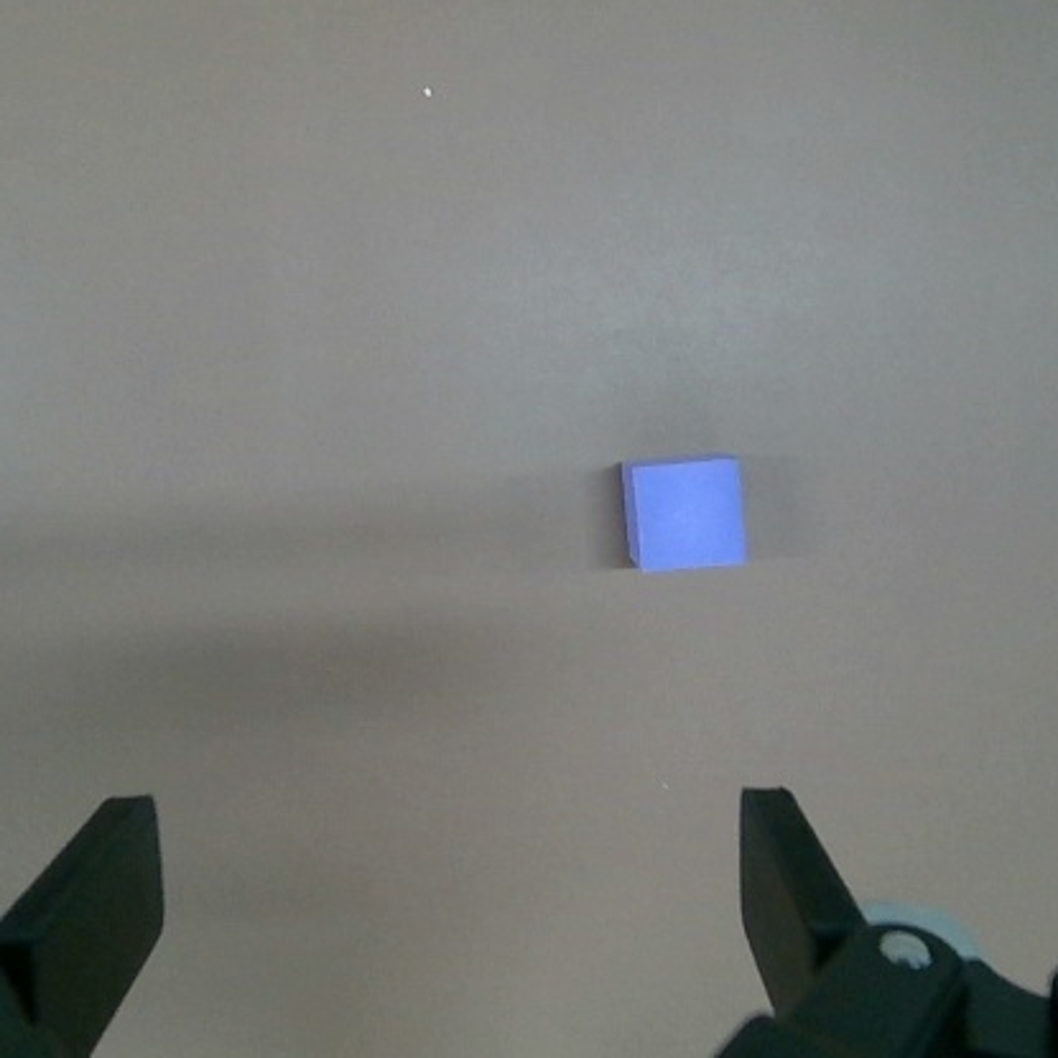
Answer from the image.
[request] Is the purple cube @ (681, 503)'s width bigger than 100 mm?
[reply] No.
